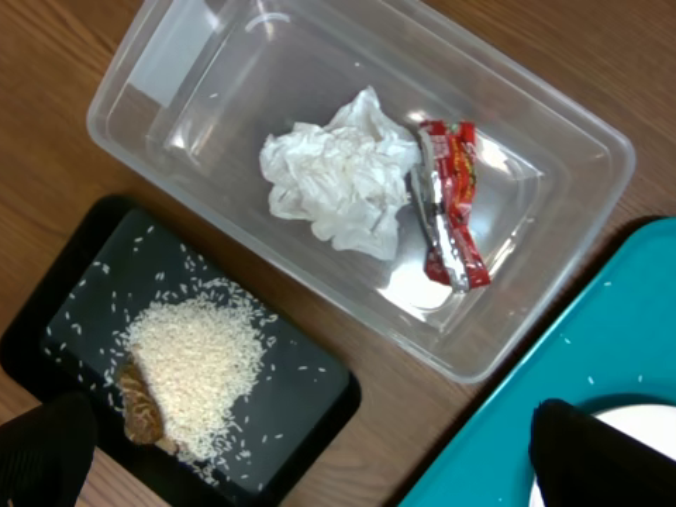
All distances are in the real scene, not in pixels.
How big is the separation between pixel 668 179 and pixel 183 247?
1.361ft

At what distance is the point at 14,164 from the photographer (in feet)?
1.332

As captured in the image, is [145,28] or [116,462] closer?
[145,28]

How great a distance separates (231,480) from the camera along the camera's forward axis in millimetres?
410

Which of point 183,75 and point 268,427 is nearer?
point 183,75

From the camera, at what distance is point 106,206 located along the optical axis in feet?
1.222

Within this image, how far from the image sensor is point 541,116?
316mm

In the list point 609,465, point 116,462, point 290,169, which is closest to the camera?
point 609,465

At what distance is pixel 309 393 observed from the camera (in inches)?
15.97

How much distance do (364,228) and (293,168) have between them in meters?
0.072

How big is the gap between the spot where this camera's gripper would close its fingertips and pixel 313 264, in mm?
305

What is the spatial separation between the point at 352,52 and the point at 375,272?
188mm

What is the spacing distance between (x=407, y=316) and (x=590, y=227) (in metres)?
0.161

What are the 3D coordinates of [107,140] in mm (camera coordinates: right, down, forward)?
(-154, -76, 299)

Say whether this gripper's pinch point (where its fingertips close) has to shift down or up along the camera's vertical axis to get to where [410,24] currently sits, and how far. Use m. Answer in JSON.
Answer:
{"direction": "up", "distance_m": 0.192}

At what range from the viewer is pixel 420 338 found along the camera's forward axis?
0.396m

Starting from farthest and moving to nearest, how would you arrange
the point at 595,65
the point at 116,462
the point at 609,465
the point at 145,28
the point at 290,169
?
1. the point at 116,462
2. the point at 595,65
3. the point at 290,169
4. the point at 145,28
5. the point at 609,465

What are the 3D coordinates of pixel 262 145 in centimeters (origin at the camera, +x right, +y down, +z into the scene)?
(-6.6, -9.3, 39.4)

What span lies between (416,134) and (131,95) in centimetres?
22.4

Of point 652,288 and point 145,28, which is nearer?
point 145,28

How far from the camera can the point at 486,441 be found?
0.402 m

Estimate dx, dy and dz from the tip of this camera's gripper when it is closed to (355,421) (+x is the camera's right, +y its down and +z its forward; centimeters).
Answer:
(2.1, 11.6, 31.2)

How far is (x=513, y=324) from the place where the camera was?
0.997ft

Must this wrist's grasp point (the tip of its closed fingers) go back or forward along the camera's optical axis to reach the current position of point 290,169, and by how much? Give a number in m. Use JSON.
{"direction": "forward", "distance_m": 0.256}

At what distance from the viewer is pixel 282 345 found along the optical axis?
404 millimetres

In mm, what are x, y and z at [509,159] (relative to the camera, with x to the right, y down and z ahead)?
(143, -78, 389)

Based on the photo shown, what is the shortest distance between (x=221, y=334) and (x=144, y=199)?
0.460 feet
